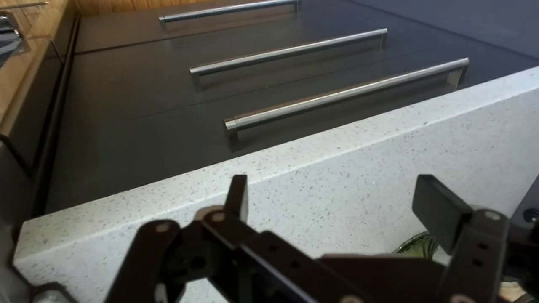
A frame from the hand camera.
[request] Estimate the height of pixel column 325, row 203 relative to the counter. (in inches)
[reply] Roughly 0.0 in.
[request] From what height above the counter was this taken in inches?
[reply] Roughly 7.0 in.
